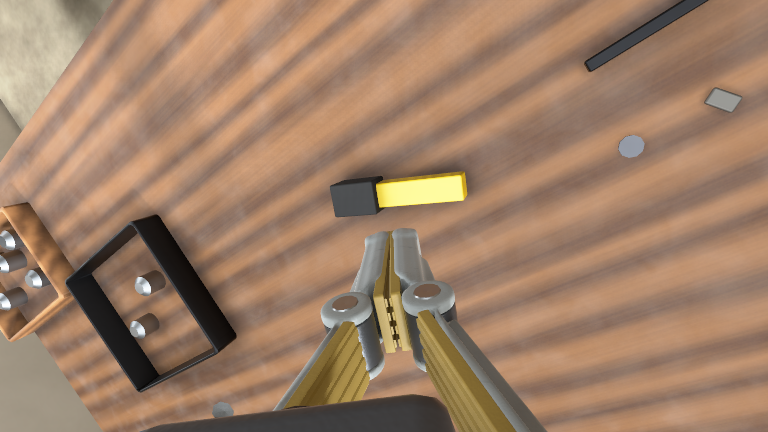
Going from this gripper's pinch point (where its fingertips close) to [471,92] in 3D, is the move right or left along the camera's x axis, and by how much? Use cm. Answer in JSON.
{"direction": "right", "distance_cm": 8.0}

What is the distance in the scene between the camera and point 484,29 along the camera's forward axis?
353 millimetres

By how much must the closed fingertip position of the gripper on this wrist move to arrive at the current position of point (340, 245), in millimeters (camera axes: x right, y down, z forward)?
(-58, 13, 296)

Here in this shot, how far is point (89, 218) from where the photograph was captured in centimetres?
61.2

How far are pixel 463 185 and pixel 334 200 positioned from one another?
13.7 cm

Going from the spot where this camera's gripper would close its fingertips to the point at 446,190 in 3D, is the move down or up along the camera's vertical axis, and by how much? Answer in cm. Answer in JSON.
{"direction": "up", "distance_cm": 4.8}

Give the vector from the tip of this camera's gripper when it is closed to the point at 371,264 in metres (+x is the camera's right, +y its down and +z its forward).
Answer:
(-0.010, -0.004, -0.022)

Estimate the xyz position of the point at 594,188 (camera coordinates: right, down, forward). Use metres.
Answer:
(0.197, -0.026, 0.357)

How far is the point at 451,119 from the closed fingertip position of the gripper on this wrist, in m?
0.25

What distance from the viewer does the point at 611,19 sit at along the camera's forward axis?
319mm

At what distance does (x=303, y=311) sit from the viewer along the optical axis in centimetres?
51.4

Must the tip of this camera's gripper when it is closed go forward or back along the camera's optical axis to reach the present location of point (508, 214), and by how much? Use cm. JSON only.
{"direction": "forward", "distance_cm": 21.8}

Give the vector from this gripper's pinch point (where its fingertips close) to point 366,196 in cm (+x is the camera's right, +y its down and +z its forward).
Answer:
(-2.3, -4.3, 22.7)

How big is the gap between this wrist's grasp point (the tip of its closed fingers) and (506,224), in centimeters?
25.3

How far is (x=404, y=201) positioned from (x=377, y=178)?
40 millimetres

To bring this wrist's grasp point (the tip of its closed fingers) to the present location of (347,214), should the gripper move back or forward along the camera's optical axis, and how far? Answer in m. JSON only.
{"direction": "forward", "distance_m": 0.240}

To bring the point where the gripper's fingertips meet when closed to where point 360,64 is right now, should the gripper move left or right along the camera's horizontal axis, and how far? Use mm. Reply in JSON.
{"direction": "left", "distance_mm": 30}

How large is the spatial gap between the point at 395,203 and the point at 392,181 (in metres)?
0.02

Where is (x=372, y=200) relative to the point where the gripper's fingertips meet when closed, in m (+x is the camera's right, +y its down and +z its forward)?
(-0.017, -0.039, 0.226)

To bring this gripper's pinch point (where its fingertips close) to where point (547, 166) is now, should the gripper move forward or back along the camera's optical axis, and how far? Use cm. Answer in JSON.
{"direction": "forward", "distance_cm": 19.4}
